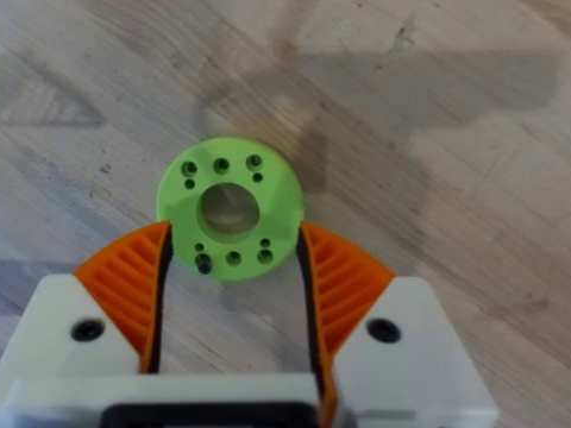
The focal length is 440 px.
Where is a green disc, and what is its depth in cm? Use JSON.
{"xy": [232, 245], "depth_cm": 26.2}
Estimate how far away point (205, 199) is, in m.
0.28
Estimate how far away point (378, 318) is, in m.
0.15
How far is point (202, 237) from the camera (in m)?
0.26
